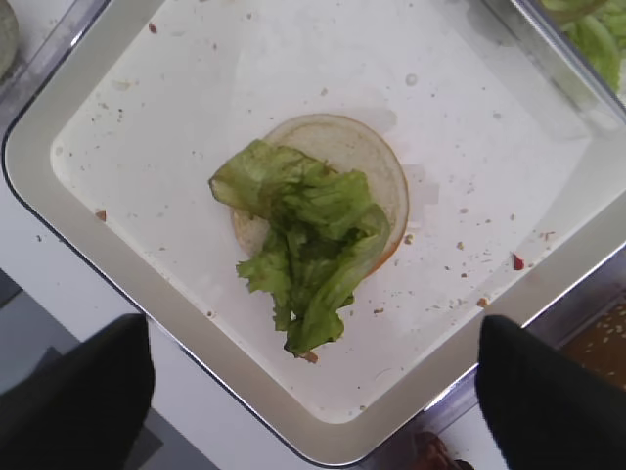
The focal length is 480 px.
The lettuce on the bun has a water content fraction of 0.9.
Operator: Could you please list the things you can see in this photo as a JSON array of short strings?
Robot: ["tray", "bun half", "lettuce", "crumbs", "dark gripper fingers", "neighbouring metal containers"]
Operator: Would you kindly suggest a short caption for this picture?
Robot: Lettuce on a bun in a tray
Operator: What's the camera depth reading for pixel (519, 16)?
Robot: Depth: 19.6 cm.
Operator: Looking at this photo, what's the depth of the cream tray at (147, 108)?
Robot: Roughly 25.6 cm from the viewpoint.
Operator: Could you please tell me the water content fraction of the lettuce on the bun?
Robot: 0.9
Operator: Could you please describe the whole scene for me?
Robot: A shallow, light-coloured tray holds a round piece of bread with ruffled green lettuce draped over it, and small crumbs are scattered around. Two dark, blurry gripper fingers show at the lower left and right. Parts of other containers, some with food in them, are visible at the edges.
